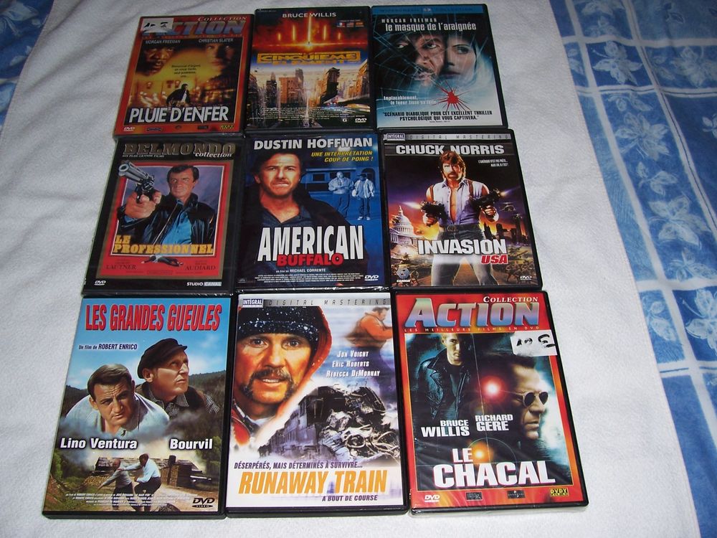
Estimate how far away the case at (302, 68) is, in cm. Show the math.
Opposite edges: (249, 69), (369, 69)
Real size ≈ 13.5 cm
Size in pixels = 369 − 249 = 120 px
Focal length ≈ 700 px
Depth = focal length × real size ÷ size in pixels = 700 × 13.5 ÷ 120 = 78.8 cm
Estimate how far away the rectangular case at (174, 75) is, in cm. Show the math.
Opposite edges: (126, 73), (247, 73)
Real size ≈ 13.5 cm
Size in pixels = 247 − 126 = 121 px
Depth = focal length × real size ÷ size in pixels = 700 × 13.5 ÷ 121 = 78.1 cm
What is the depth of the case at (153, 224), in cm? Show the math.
Opposite edges: (99, 215), (238, 215)
Real size ≈ 13.6 cm
Size in pixels = 238 − 99 = 139 px
Depth = focal length × real size ÷ size in pixels = 700 × 13.6 ÷ 139 = 68.5 cm
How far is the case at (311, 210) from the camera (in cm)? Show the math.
Opposite edges: (311, 133), (311, 287)
Real size ≈ 15.1 cm
Size in pixels = 287 − 133 = 154 px
Depth = focal length × real size ÷ size in pixels = 700 × 15.1 ÷ 154 = 68.6 cm
